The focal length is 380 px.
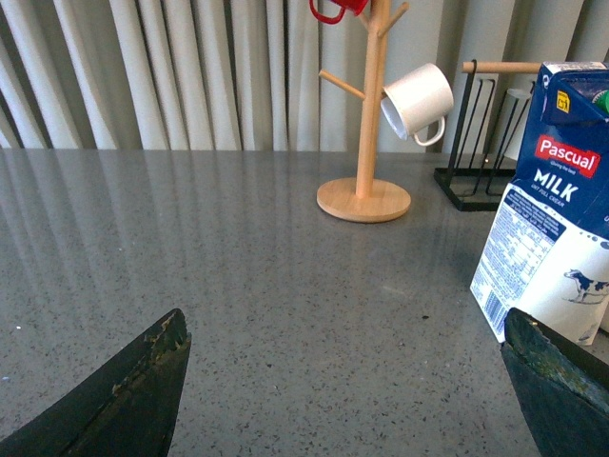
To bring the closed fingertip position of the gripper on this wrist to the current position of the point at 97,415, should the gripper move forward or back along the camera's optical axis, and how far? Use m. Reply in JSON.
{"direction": "back", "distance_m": 0.038}

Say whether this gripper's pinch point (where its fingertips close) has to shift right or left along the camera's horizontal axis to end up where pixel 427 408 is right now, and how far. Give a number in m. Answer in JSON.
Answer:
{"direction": "right", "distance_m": 0.072}

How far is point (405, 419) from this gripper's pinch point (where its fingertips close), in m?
0.180

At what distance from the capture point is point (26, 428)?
0.061 metres

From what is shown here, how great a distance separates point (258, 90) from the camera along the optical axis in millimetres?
674

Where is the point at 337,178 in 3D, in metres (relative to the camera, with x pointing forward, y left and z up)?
(0.619, -0.053, 0.091)

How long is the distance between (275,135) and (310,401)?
0.563m

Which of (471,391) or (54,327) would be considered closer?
(471,391)

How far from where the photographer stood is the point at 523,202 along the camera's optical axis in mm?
291

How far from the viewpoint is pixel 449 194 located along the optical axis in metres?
0.554

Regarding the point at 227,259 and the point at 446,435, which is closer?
the point at 446,435

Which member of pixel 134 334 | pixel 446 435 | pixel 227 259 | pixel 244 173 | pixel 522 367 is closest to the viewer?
pixel 522 367

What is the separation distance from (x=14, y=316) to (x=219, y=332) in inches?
7.04

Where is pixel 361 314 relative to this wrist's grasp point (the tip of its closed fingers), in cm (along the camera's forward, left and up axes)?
(22.9, -4.0, -4.8)

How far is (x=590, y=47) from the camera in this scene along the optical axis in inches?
24.40

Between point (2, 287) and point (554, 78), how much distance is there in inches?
19.12

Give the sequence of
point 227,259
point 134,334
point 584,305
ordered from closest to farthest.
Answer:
point 584,305 → point 134,334 → point 227,259

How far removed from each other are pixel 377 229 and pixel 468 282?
13.0 cm

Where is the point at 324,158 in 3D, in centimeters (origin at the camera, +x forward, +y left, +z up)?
(71.7, -3.8, 14.3)

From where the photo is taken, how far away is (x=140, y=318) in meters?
0.322

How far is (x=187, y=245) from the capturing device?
43.0 cm

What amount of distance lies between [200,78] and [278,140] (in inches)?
6.91

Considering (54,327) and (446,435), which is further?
(54,327)

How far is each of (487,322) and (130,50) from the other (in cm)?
67.1

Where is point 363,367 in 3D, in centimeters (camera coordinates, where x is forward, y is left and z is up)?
(28.0, -4.3, -9.8)

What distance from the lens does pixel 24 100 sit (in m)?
0.687

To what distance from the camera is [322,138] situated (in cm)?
73.0
